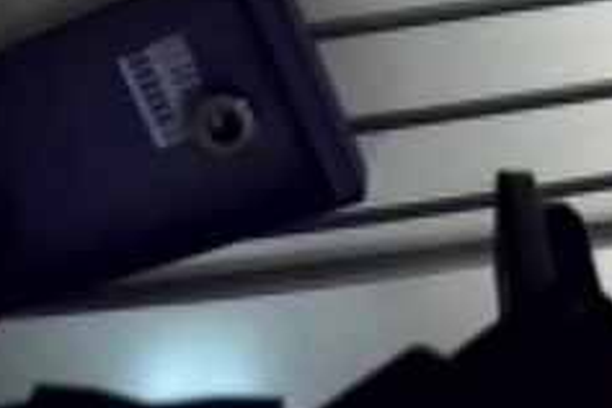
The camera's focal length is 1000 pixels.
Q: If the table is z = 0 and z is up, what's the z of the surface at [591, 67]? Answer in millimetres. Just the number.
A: 0
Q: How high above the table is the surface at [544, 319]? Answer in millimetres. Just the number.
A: 344
